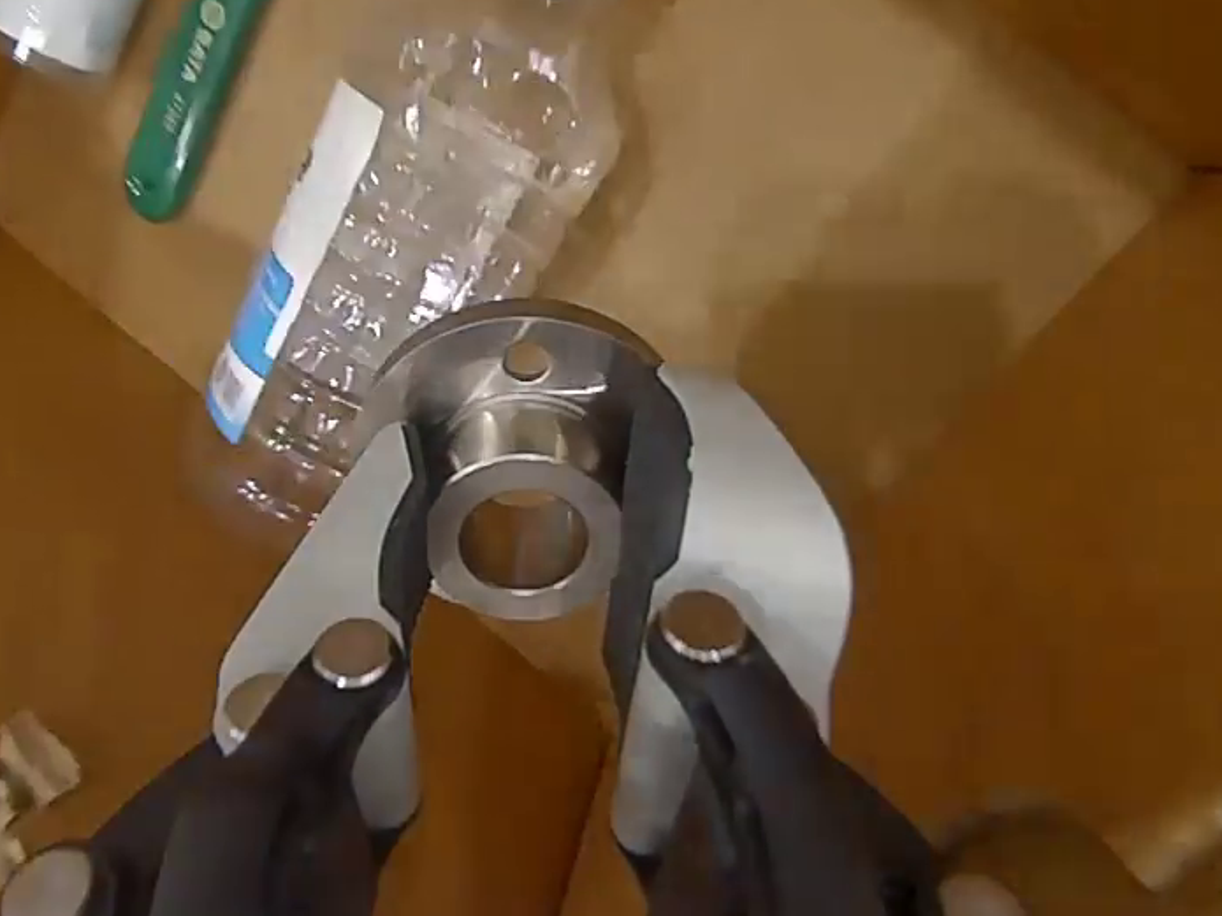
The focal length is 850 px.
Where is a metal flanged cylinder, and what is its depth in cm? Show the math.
Position in the image: (517, 401)
Endpoints: (467, 606), (531, 301)
Apparent size = sqrt((531 - 467)**2 + (606 - 301)**2) = 312 px
Actual size ~ 4.6 cm
Depth = focal length * actual size / apparent size = 850 * 4.6 / 312 = 12.5 cm
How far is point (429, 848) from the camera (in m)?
0.205
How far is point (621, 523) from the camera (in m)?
0.124
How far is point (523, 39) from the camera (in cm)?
18.1
